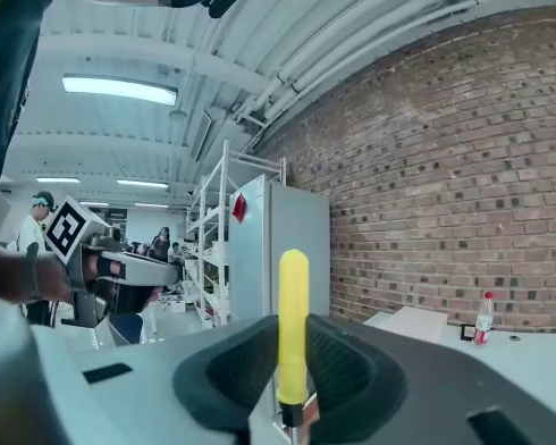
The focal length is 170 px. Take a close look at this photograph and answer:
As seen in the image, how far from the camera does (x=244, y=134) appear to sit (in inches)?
84.82

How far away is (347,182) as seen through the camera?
1.156 m

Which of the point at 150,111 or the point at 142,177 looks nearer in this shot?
the point at 150,111

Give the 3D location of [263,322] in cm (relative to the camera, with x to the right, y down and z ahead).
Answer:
(-1.0, 6.2, 9.6)

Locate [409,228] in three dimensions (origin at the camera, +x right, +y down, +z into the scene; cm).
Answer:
(71.6, 2.6, 78.9)

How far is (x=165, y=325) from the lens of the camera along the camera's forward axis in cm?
200.4

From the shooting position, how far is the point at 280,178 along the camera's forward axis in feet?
5.520

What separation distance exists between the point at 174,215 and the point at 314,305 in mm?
4836

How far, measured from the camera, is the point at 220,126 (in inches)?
80.26

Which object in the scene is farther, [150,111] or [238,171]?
[150,111]

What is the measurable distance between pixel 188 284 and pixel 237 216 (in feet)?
7.403

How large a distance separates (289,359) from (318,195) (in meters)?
1.105

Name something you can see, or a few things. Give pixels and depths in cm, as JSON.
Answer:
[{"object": "yellow-handled screwdriver", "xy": [294, 320], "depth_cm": 9.8}]

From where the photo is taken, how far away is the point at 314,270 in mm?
1047

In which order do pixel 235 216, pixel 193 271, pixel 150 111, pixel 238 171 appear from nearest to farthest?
pixel 235 216 < pixel 238 171 < pixel 150 111 < pixel 193 271

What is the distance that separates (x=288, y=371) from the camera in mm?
92

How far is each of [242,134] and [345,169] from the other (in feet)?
5.200

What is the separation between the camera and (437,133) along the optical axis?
0.657m
